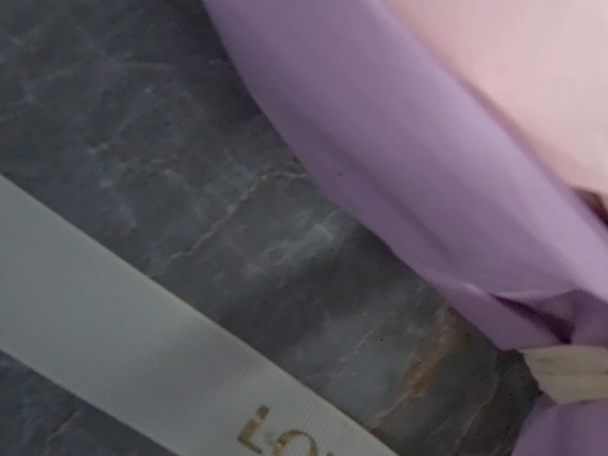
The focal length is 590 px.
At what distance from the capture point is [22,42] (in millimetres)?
127

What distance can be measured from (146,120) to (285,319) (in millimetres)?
45

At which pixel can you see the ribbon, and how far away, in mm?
[101, 331], 128 mm

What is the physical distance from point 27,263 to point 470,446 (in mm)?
98

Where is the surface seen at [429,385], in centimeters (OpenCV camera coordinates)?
(2.9, 3.4, 13.1)

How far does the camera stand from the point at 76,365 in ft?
0.419

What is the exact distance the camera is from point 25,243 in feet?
0.417

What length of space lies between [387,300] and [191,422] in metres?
0.047

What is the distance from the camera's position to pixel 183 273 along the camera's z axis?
5.05 inches

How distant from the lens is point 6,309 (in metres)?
0.127

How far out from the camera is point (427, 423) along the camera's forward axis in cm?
13.1

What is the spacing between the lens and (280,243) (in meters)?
0.129

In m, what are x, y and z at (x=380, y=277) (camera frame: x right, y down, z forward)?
(0.018, 0.010, 0.130)

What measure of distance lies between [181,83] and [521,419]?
0.101 m

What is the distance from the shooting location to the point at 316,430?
0.130 metres
